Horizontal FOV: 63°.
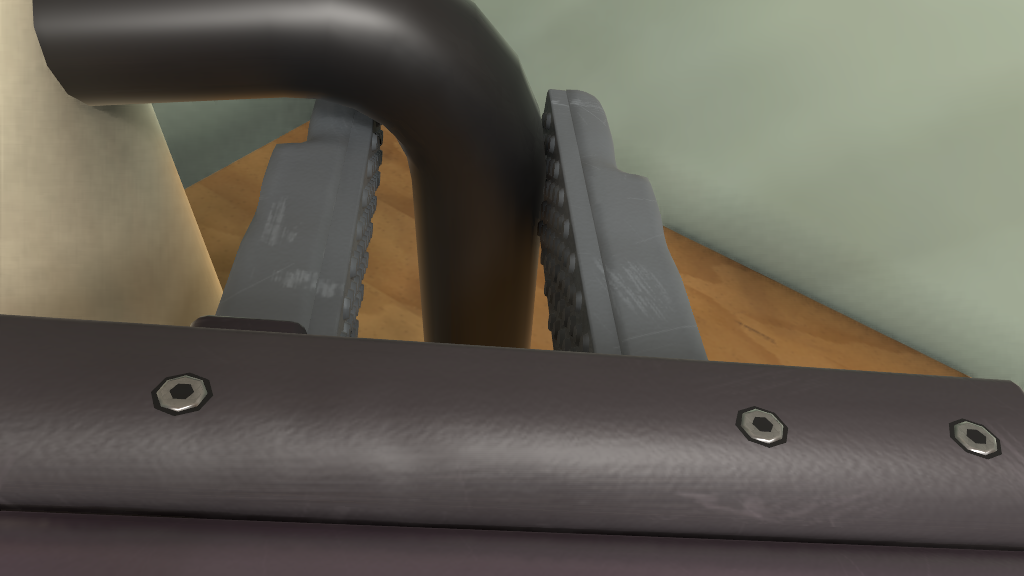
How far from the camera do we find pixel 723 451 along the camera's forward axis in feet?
0.24

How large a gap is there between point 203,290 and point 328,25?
0.08 metres

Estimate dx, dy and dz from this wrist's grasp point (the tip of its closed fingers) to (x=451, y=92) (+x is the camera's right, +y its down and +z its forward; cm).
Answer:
(0.1, 0.2, -3.6)

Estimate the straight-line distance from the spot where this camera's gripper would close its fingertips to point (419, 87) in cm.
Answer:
3.8

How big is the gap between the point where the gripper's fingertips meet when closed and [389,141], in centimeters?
35.4

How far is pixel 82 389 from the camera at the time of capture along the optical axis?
69mm

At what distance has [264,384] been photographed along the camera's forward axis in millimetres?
72

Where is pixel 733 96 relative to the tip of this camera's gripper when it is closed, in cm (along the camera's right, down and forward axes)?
(12.0, -6.4, 25.7)

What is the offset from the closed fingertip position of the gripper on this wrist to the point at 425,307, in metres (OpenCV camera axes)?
(-0.007, 0.035, 0.005)

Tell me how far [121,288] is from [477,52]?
70mm

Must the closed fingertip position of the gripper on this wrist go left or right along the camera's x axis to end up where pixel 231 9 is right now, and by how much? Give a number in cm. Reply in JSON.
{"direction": "left", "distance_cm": 2.8}

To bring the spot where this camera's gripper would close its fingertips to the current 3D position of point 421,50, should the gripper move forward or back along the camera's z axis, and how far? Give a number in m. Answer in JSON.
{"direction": "back", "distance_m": 0.040}

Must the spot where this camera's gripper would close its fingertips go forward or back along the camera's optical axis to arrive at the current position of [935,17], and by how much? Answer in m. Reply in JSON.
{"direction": "forward", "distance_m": 0.188}

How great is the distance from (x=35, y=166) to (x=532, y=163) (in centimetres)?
7.3

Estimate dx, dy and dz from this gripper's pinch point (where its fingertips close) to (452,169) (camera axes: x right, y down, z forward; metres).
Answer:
(0.000, 0.012, -0.027)

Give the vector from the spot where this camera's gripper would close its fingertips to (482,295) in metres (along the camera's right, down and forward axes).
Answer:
(0.004, 0.032, -0.007)

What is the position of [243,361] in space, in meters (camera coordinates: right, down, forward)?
(-0.024, 0.006, 0.074)

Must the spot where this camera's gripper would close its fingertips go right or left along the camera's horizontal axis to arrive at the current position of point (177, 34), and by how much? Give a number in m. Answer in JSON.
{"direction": "left", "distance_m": 0.036}

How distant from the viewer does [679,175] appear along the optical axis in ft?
1.51

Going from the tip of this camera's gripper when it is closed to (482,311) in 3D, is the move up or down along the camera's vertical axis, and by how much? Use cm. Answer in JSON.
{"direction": "down", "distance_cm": 3.5}
